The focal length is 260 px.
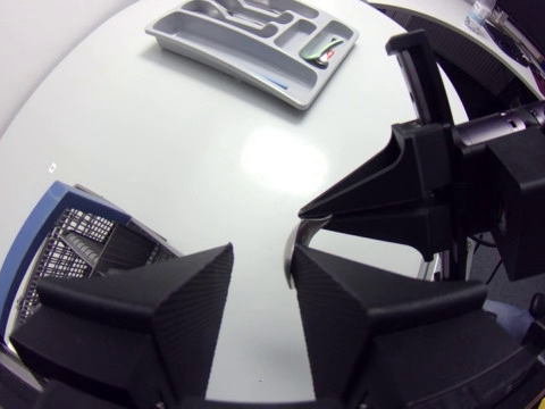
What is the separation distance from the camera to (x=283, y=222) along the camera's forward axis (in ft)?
1.112

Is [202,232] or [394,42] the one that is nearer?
[394,42]

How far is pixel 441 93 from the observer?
97 millimetres

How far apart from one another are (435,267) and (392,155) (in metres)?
0.262

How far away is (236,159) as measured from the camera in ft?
1.181

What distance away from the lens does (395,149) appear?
0.404ft

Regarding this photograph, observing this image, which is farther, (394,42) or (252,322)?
(252,322)

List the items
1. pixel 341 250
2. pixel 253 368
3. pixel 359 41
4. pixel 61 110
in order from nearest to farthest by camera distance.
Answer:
pixel 253 368
pixel 341 250
pixel 61 110
pixel 359 41

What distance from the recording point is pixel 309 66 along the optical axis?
0.384 metres

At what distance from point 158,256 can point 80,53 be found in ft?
1.802

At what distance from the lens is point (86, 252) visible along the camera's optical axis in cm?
20.3

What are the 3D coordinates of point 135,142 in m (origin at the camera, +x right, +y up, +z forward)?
(-0.215, 0.095, 0.355)

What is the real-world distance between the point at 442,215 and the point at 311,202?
0.245ft

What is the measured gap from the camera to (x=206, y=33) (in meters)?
0.419

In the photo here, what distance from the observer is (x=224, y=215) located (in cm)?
33.4

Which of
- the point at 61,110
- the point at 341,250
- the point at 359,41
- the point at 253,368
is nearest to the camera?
the point at 253,368

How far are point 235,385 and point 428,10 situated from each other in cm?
119.8

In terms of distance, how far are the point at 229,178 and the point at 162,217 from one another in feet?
0.351

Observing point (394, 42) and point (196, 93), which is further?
point (196, 93)

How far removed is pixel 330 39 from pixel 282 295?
509 mm

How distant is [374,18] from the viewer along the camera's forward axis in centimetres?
52.7

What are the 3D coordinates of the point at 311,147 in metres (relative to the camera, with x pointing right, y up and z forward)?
(0.059, 0.086, 0.377)

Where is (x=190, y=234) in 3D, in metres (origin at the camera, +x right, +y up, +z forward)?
(-0.107, -0.040, 0.323)
